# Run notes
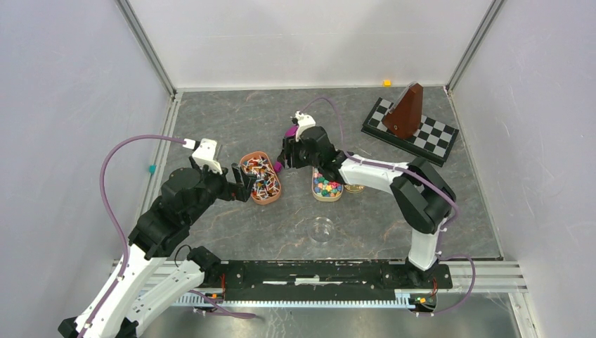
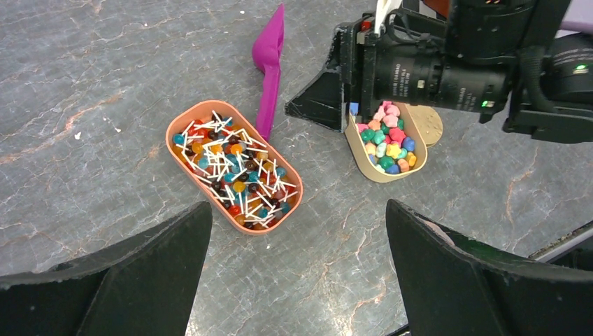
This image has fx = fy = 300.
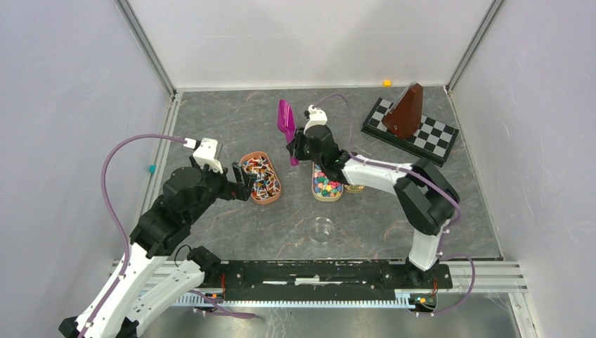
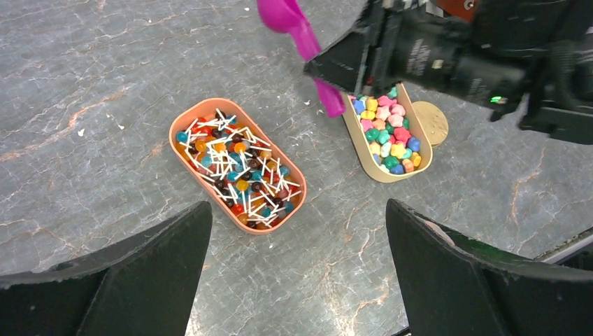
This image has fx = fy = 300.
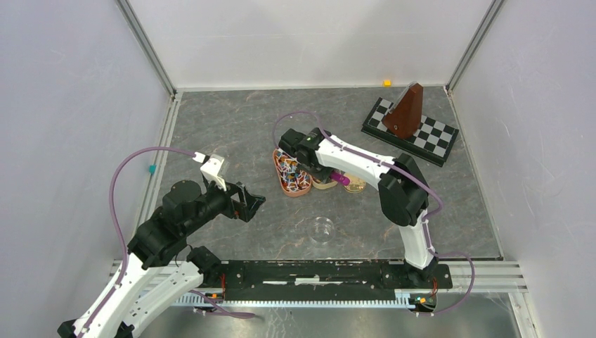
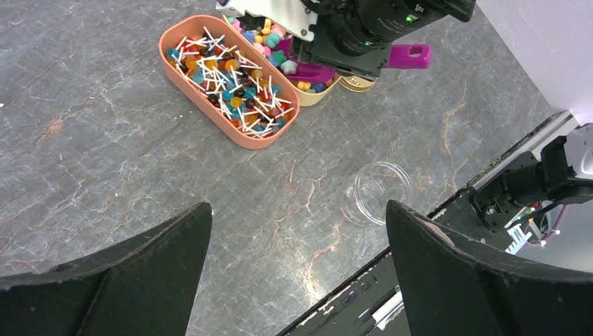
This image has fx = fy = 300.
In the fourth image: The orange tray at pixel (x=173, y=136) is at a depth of 15.0 in.
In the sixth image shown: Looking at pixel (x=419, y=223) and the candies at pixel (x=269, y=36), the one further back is the candies at pixel (x=269, y=36).
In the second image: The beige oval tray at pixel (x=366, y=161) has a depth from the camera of 17.0 in.
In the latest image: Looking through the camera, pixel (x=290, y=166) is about 16.3 in away.
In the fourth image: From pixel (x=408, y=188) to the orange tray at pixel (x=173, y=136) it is 13.6 in.
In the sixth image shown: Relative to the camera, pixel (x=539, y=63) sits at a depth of 26.0 in.
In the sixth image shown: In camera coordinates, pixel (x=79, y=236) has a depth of 12.4 in.
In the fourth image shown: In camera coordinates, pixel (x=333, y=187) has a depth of 17.3 in.
